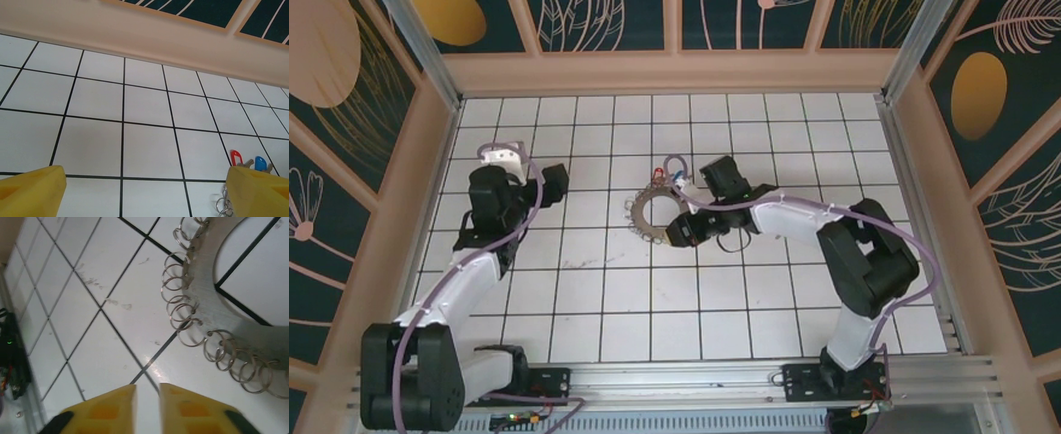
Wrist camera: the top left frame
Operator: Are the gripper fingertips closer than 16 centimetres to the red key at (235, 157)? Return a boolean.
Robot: false
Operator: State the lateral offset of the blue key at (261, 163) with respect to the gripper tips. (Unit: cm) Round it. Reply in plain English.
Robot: 22 centimetres right.
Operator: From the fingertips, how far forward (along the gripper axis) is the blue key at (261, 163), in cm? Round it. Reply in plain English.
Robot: About 19 centimetres along the axis.
